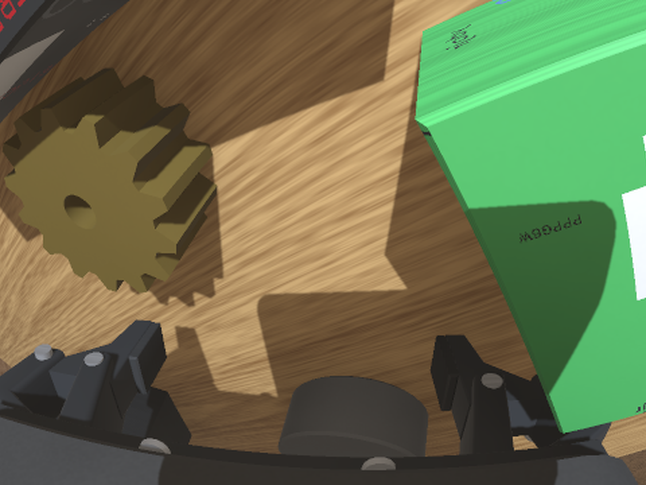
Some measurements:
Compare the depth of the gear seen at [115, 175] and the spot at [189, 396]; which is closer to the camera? The gear seen at [115, 175].
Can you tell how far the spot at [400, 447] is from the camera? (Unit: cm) 11.7 centimeters.
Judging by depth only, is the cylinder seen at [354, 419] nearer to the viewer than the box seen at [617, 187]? No.
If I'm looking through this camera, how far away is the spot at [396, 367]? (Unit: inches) 4.9 inches.
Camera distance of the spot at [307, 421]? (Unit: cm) 12.4 centimeters.
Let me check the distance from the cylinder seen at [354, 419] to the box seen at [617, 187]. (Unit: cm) 10.4 centimeters.
